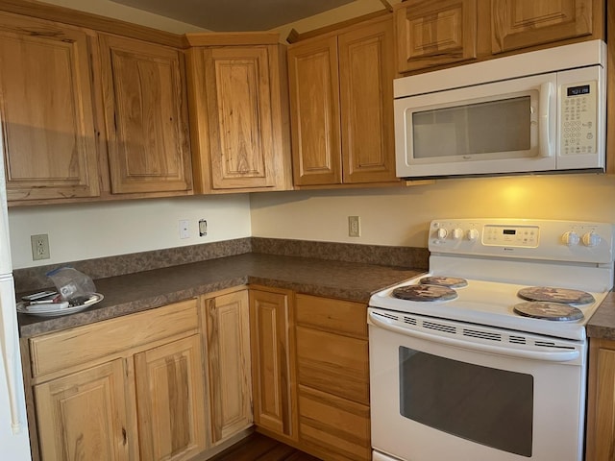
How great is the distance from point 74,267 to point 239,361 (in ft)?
3.12

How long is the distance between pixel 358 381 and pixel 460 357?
51 cm

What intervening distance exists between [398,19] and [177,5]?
1236 millimetres

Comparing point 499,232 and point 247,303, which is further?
point 247,303

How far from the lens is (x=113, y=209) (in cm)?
245

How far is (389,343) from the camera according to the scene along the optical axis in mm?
1813

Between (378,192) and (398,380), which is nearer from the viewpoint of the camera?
(398,380)

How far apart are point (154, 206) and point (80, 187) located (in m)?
0.62

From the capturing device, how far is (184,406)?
2.10 metres

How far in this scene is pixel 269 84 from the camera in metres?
2.45

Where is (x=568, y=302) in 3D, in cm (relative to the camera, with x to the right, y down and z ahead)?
(92, 25, 162)

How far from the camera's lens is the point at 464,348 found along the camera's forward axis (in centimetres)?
158

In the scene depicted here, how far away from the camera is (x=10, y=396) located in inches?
50.1

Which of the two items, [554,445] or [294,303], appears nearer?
[554,445]

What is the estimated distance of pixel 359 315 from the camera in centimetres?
193

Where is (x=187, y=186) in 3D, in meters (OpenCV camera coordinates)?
(-0.64, -0.23, 2.46)

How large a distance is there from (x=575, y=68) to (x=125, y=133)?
188cm

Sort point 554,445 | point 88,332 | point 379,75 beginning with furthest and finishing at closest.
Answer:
point 379,75, point 88,332, point 554,445

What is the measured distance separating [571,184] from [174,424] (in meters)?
1.99

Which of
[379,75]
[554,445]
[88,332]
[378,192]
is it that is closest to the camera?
[554,445]

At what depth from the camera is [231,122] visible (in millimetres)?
2436

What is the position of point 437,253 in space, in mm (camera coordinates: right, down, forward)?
(619, 107, 2180)

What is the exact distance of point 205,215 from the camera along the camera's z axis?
290 centimetres
